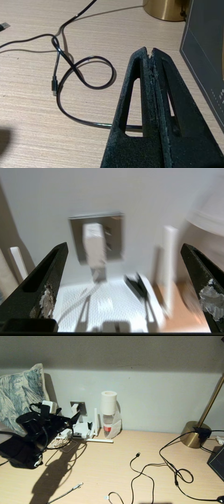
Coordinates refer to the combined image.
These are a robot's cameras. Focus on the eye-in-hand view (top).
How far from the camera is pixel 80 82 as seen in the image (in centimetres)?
41.8

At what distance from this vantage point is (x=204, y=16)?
36.3 cm

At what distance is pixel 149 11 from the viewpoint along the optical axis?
0.56 m

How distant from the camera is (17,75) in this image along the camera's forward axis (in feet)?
1.41

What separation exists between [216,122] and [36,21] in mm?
394

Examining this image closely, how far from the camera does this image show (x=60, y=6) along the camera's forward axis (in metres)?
0.58

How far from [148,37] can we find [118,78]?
13.1cm

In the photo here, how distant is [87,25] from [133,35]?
0.10 m

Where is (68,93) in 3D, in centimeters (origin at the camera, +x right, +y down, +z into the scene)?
(-6.5, 1.4, 40.3)

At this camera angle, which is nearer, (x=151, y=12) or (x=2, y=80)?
(x=2, y=80)

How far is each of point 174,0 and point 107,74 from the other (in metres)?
0.22

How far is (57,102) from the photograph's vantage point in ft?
1.27

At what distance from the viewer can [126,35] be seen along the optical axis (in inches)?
20.02

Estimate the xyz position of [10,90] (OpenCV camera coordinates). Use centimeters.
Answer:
(-15.3, 0.9, 40.8)

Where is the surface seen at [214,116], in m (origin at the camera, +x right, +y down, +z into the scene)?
(0.153, 0.048, 0.383)

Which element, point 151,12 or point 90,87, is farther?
point 151,12

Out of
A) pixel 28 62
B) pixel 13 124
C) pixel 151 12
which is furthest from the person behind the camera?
pixel 151 12

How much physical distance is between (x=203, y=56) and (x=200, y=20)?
0.06 metres

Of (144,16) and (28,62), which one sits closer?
(28,62)

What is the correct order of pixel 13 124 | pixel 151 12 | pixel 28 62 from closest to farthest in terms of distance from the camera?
pixel 13 124, pixel 28 62, pixel 151 12

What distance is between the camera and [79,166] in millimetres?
319

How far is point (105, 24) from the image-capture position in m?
0.54

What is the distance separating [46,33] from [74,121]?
21.8 centimetres
